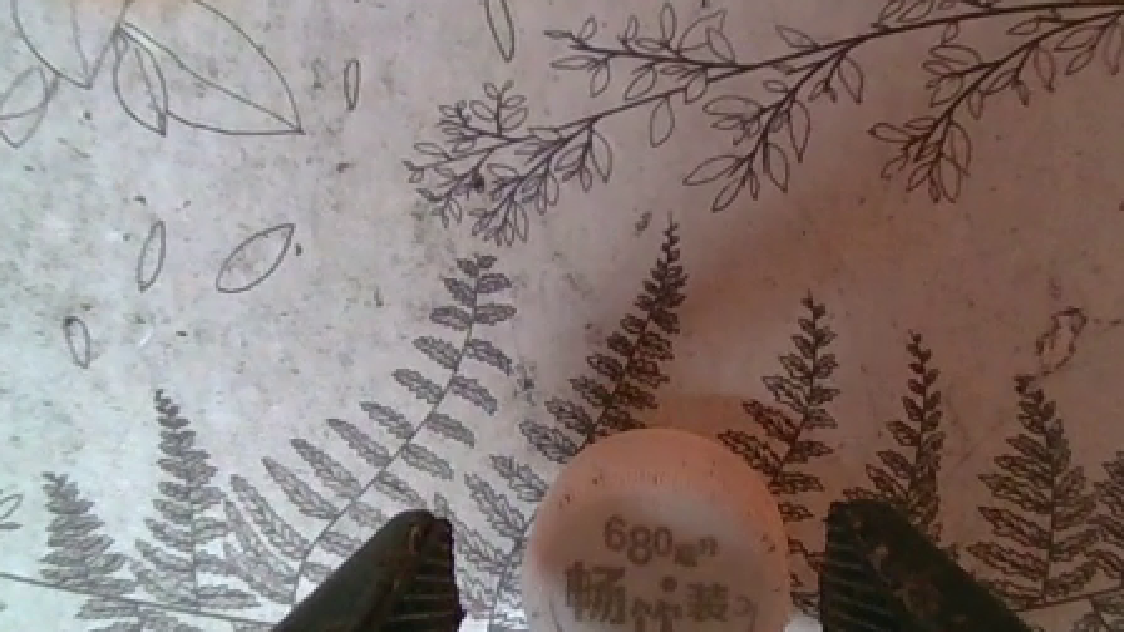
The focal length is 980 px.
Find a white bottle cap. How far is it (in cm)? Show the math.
Pixel: (658, 558)
Edges: (525, 570), (786, 570)
Apparent size = 786 - 525 = 261 px
True size ≈ 2.7 cm
Distance = focal length · true size / apparent size = 980 · 2.7 / 261 = 10.1 cm
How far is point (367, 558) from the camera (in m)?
0.080
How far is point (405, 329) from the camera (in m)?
0.117
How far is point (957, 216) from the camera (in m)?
0.109
